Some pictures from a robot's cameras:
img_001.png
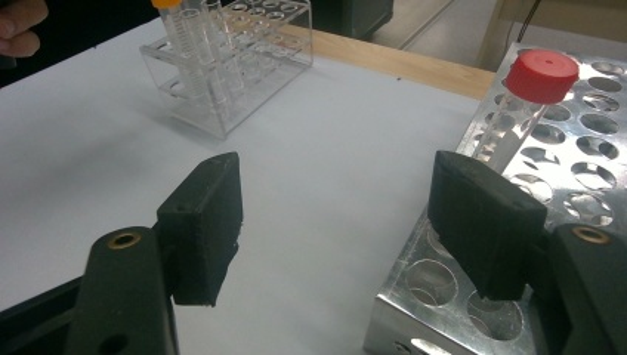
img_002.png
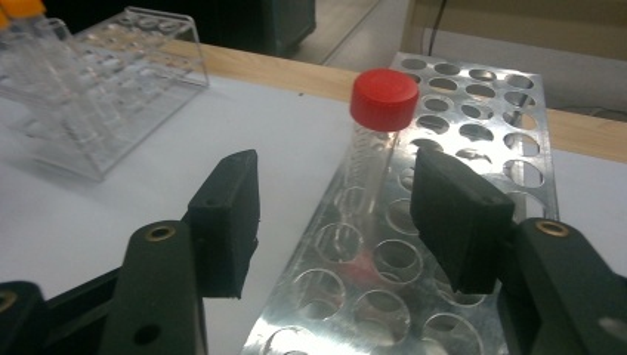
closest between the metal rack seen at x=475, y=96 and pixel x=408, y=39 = the metal rack seen at x=475, y=96
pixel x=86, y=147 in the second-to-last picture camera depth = 302 millimeters
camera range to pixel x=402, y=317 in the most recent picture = 111 millimeters
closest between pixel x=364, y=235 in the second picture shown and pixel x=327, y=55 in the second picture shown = pixel x=364, y=235 in the second picture shown
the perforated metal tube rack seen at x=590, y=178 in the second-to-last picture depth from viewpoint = 156 millimeters
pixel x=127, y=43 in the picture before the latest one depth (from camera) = 450 millimeters
